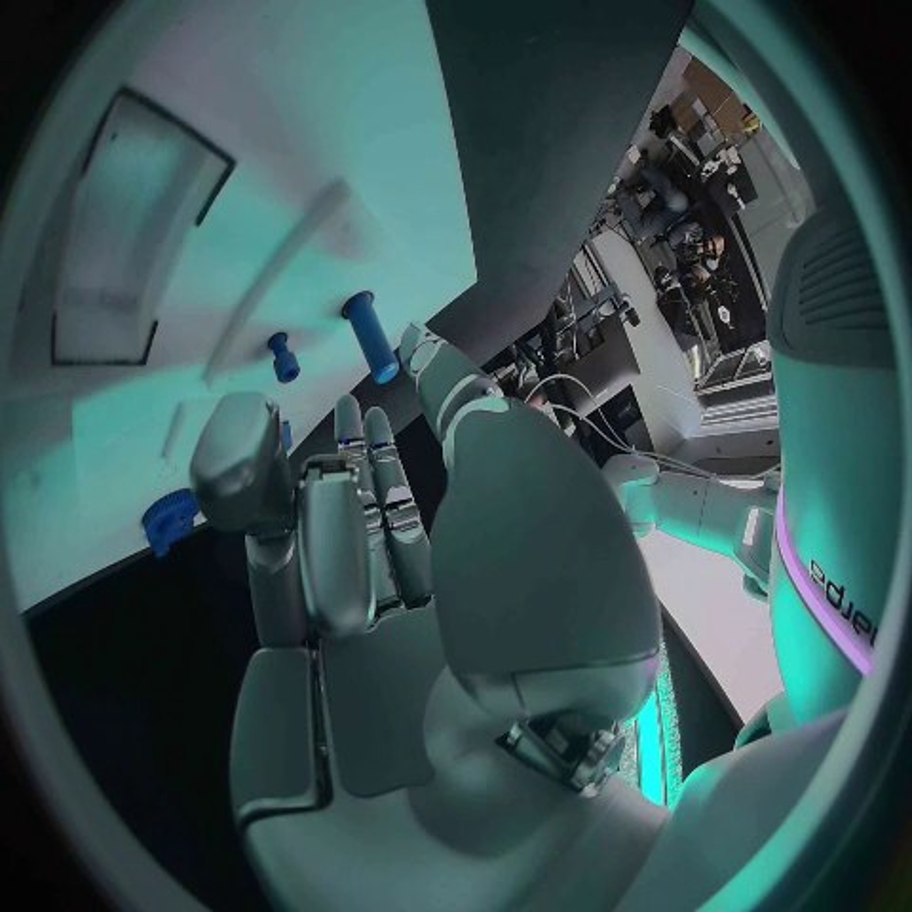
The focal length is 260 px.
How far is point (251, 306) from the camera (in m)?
0.084
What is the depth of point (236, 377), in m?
0.108
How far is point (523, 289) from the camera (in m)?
0.316
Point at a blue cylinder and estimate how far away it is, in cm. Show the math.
Position in the image: (360, 308)
Opposite edges: (354, 297), (392, 377)
Size in pixels = √((392 − 354)² + (377 − 297)²) = 89 px
True size ≈ 4.4 cm
Depth = focal length × true size / size in pixels = 260 × 4.4 / 89 = 12.9 cm
